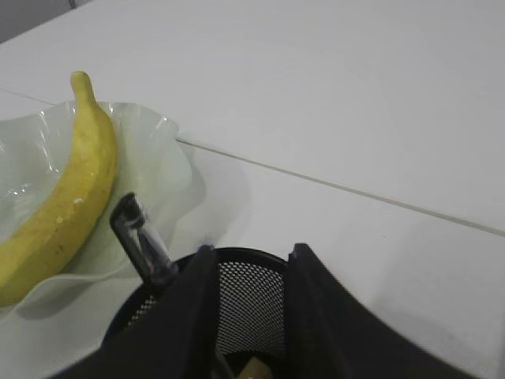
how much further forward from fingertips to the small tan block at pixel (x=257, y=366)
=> 0.05 m
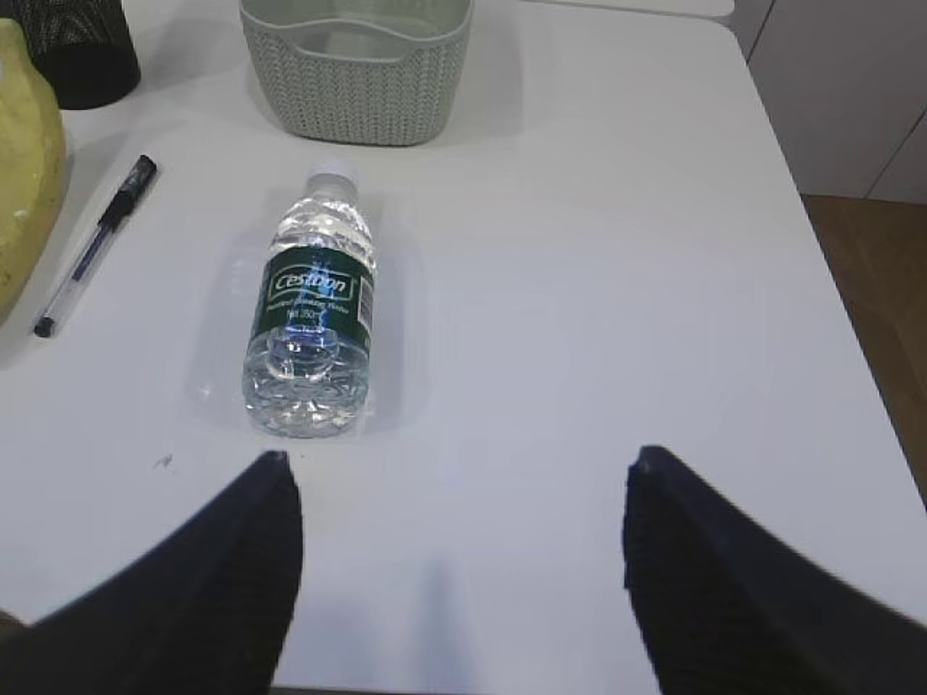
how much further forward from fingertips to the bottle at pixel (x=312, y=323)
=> 0.21 m
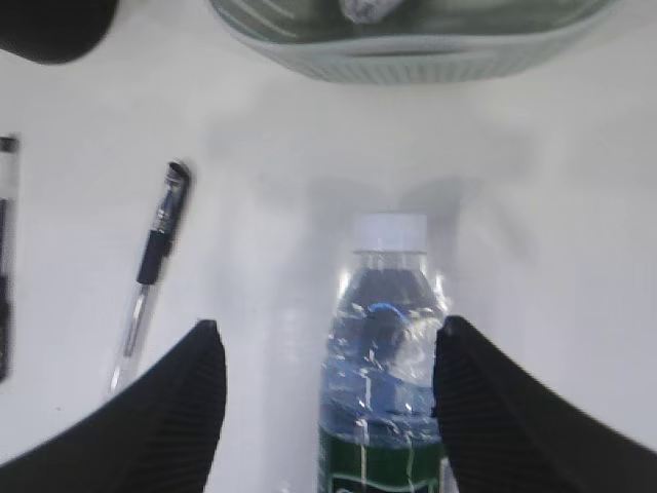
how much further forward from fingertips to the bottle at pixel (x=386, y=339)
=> 0.07 m
